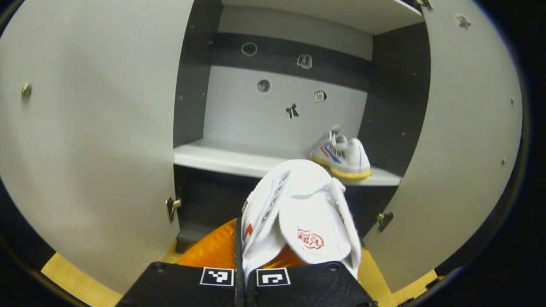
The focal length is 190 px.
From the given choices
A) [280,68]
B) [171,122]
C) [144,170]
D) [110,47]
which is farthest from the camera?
[280,68]

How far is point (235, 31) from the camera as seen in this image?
42.7 cm

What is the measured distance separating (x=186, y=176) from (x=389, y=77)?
57.4 cm

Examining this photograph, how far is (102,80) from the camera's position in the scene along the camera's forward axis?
102mm

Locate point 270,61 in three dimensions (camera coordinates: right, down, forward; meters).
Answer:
(-0.001, -0.292, 0.474)

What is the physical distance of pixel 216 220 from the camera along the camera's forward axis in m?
0.41

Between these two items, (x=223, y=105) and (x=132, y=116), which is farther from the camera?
(x=223, y=105)

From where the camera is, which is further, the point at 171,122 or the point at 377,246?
the point at 377,246

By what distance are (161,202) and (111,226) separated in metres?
0.13

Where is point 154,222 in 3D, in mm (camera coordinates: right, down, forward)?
(-185, 133, 244)

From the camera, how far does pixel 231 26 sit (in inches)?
16.48

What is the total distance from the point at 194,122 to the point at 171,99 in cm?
15.2

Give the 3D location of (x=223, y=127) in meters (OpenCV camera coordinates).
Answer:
(-0.143, -0.085, 0.535)

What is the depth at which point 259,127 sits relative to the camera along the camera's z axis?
0.54 metres

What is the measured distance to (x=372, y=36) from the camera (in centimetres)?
43.2

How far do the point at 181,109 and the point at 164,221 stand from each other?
23.8cm

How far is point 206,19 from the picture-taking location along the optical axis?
30.0cm

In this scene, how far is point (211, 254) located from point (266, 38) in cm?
55.8

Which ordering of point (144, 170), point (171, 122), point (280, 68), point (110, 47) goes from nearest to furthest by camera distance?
point (110, 47)
point (144, 170)
point (171, 122)
point (280, 68)

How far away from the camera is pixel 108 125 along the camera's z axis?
0.13m

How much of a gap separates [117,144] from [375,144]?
0.52 meters

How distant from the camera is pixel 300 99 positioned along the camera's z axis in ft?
1.70

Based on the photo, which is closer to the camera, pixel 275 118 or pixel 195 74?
pixel 195 74
